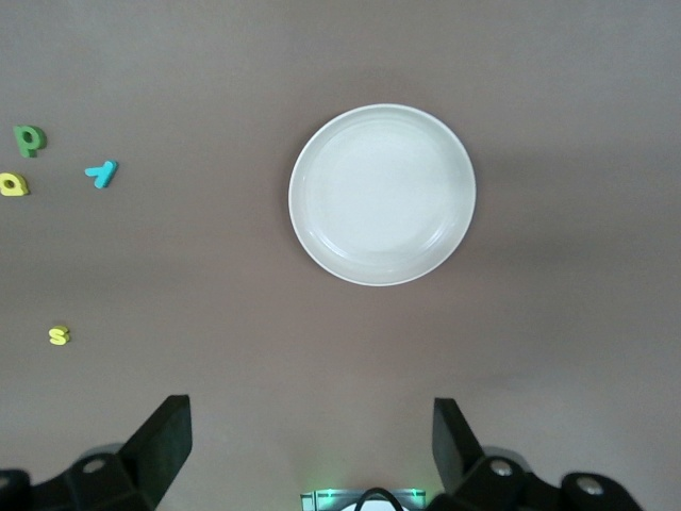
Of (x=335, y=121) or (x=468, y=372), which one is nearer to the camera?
(x=335, y=121)

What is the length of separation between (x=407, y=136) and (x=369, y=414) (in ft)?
1.25

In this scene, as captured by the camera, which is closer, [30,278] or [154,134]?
[154,134]

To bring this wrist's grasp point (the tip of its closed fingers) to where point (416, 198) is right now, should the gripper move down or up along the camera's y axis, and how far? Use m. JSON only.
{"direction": "up", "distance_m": 0.125}

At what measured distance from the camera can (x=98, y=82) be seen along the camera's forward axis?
0.42 m

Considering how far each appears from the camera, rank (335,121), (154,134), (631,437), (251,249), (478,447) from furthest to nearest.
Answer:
(631,437) → (251,249) → (154,134) → (335,121) → (478,447)

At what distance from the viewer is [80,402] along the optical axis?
0.58m

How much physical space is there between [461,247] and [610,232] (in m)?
0.17

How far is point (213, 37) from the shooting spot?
15.76 inches

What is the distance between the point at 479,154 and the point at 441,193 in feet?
0.19

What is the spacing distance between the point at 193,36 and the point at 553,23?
0.35m

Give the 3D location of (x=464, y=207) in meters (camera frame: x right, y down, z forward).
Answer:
(0.132, -0.055, 0.448)

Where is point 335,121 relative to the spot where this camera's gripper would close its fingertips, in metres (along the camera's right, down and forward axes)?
(0.003, -0.194, 0.244)

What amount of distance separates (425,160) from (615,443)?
0.52m

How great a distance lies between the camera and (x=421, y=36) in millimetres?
400

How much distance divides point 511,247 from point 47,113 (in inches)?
20.85

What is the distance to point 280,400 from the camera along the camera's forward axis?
1.881ft

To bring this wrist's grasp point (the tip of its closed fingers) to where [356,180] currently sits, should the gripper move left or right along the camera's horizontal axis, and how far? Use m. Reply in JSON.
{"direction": "right", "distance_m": 0.026}

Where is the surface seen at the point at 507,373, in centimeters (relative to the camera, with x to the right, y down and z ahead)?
(22.1, 15.7, 55.4)

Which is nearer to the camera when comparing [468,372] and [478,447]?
[478,447]

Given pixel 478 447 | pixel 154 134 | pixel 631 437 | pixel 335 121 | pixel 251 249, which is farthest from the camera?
pixel 631 437

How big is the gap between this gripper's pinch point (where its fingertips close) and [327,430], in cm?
47.1

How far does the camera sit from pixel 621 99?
0.42m

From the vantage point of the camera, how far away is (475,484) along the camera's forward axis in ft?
0.33

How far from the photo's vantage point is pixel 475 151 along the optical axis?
44.2 centimetres

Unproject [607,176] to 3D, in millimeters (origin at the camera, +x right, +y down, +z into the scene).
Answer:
(292, -90, 451)

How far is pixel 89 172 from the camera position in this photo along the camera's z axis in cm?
44.5
